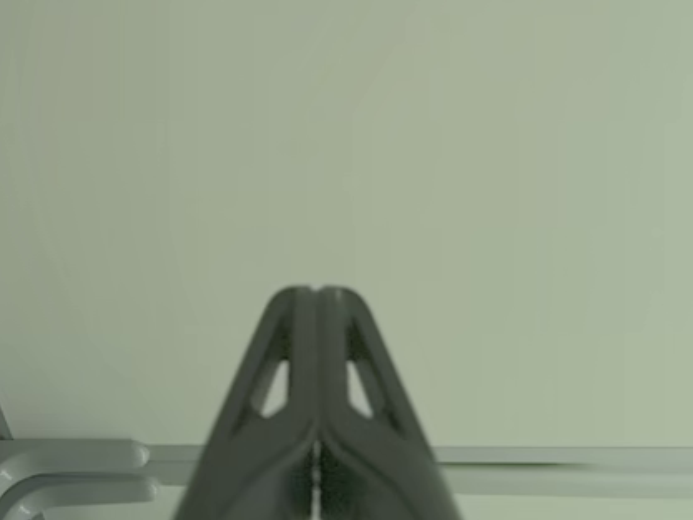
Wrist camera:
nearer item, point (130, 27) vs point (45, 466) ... point (130, 27)
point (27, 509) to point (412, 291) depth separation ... 16.0 centimeters
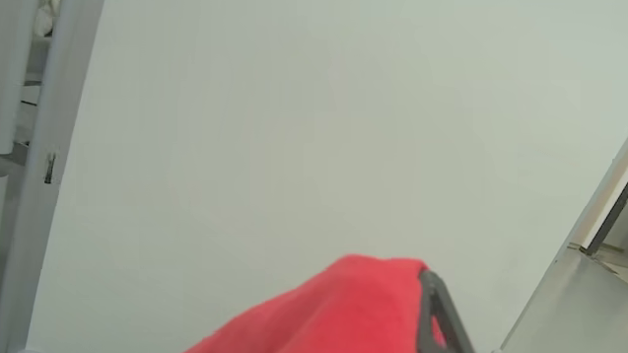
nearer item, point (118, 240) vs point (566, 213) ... point (118, 240)
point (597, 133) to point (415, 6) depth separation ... 26.8 centimeters
